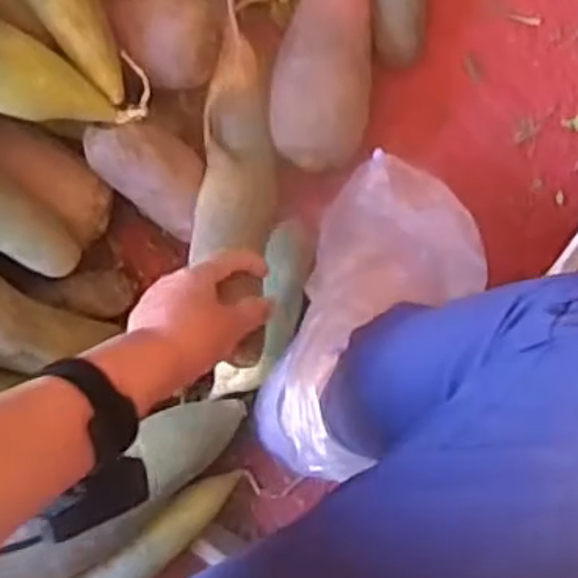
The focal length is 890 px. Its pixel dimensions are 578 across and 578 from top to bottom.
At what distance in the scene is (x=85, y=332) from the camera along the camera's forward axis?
692mm

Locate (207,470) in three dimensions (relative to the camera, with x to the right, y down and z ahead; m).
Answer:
(-0.069, 0.153, 0.736)

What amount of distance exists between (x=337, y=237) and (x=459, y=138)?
172 millimetres

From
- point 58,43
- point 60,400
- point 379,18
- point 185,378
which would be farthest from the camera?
point 379,18

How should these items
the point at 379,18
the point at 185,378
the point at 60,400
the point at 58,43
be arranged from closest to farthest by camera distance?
the point at 60,400 < the point at 185,378 < the point at 58,43 < the point at 379,18

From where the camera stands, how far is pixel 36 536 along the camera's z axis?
1.536ft

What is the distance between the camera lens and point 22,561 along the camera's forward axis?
2.123 feet

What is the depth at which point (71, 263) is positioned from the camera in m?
0.69

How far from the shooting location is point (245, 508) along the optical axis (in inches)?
29.65

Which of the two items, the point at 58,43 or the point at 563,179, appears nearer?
the point at 58,43

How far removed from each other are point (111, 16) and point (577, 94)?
0.40 m

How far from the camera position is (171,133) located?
71.0 centimetres

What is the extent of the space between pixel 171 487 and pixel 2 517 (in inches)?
12.86

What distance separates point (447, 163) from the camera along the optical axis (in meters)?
0.79

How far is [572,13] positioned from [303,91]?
259 mm

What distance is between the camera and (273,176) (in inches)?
29.39

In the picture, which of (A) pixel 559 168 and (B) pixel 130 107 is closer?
(B) pixel 130 107

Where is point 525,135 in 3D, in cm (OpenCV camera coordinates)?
(20.3, -13.1, 78.8)

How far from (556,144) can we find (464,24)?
0.430ft

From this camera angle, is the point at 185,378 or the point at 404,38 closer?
the point at 185,378

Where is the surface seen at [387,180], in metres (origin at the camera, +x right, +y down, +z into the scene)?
(0.077, -0.084, 0.711)

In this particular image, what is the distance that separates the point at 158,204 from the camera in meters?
0.72

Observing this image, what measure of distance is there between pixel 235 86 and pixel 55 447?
0.39 meters
